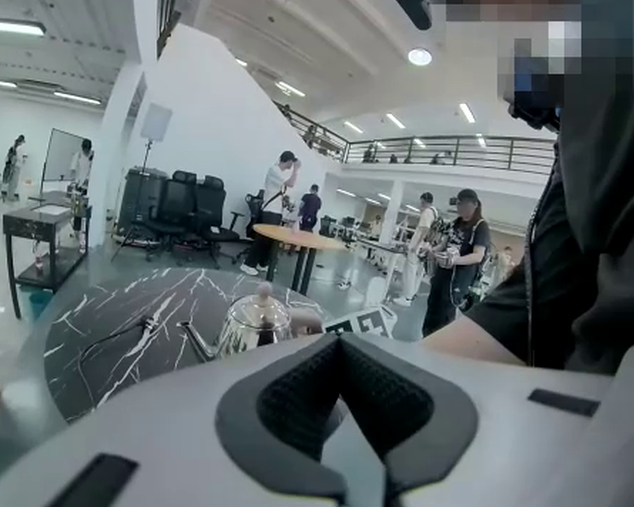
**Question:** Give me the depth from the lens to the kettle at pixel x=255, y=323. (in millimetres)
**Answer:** 318 millimetres

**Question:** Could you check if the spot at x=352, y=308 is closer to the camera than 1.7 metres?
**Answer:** no

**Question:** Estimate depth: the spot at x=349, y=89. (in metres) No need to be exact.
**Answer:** 6.39 metres

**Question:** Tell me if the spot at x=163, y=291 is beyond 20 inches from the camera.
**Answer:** yes

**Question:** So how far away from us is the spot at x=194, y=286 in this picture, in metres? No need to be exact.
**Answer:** 0.72 metres

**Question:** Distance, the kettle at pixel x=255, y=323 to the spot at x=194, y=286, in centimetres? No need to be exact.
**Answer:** 53 centimetres

